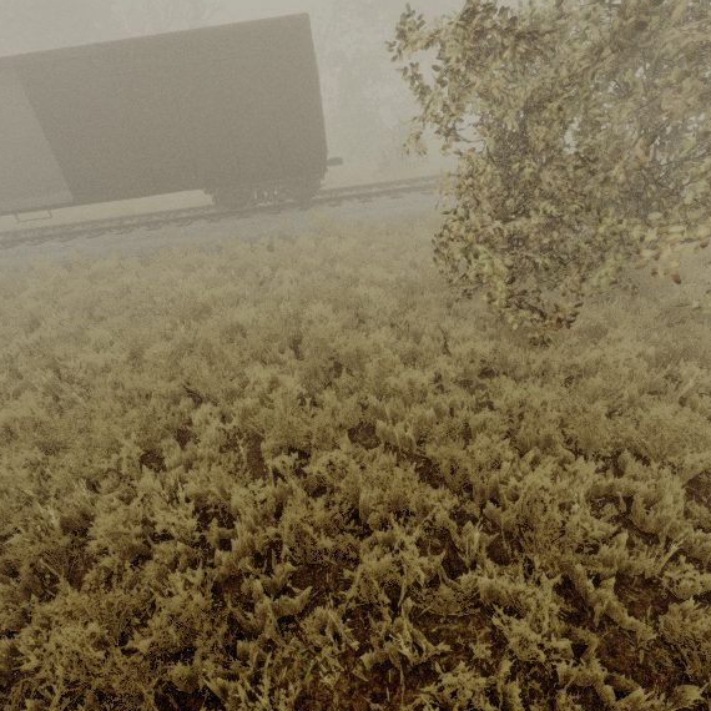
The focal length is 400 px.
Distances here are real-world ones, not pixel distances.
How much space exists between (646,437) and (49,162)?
19478 mm

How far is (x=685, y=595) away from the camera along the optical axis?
3.17 metres

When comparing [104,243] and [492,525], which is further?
[104,243]

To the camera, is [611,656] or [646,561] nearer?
[611,656]

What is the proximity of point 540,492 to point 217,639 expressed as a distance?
117 inches

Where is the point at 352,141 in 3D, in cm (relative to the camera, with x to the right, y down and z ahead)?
(-23, -1262, 2402)

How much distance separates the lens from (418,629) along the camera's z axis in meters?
3.18

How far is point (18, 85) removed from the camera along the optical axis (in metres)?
13.4

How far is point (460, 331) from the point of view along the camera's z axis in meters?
6.41

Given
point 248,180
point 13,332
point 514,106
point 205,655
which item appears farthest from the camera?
point 248,180

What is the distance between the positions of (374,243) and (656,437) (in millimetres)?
7763

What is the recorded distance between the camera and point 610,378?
4.73 m

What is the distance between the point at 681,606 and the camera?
117 inches

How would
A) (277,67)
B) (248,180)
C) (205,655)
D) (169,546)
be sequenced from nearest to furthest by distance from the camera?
(205,655) < (169,546) < (277,67) < (248,180)

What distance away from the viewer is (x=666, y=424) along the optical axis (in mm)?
4084

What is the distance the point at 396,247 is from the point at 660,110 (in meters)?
5.53

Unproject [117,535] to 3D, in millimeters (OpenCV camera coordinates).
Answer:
(-2319, 1758, 3748)

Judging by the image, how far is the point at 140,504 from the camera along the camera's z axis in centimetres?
419

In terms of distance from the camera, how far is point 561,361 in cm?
530

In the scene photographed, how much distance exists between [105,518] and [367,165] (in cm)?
2174

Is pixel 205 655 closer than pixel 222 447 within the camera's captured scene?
Yes

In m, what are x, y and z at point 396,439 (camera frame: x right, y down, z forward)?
(0.49, 1.03, 4.85)

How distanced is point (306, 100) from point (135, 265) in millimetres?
6678
